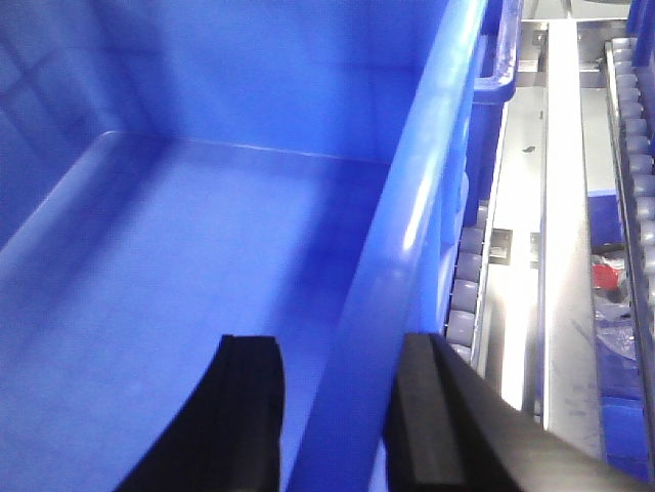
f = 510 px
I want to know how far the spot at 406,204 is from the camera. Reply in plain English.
The z-distance from the camera to the spot at 406,204 is 14.4 centimeters.

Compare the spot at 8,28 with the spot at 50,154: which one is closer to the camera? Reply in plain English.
When the spot at 8,28 and the spot at 50,154 are compared by distance to the camera, the closer is the spot at 8,28.

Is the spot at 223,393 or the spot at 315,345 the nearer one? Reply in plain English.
Depth-wise, of the spot at 223,393 and the spot at 315,345, the nearer is the spot at 223,393.

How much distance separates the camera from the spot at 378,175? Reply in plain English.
The spot at 378,175 has a depth from the camera of 34.9 centimeters.

